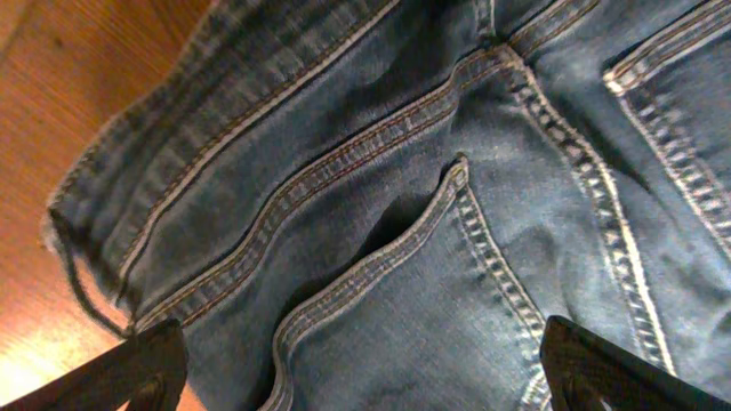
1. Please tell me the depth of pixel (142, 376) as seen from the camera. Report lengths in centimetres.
About 7.7 cm.
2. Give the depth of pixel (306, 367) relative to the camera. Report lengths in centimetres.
About 14.9 cm.
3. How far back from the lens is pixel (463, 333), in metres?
About 0.180 m.
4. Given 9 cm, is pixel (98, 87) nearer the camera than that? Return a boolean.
False
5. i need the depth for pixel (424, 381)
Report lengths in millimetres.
About 176 mm.
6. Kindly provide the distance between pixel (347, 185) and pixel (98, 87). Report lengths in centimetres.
About 13.3 cm.
